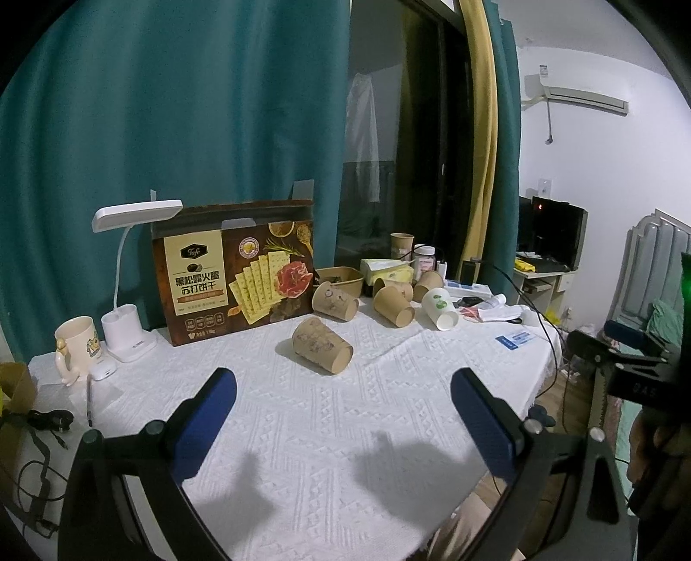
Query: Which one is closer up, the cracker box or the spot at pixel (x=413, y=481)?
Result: spot at pixel (x=413, y=481)
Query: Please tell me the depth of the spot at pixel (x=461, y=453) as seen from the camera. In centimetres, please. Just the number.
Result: 26.5
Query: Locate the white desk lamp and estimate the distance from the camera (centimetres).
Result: (x=122, y=330), 38.2cm
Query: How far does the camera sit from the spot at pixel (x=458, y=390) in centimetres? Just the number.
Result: 9.9
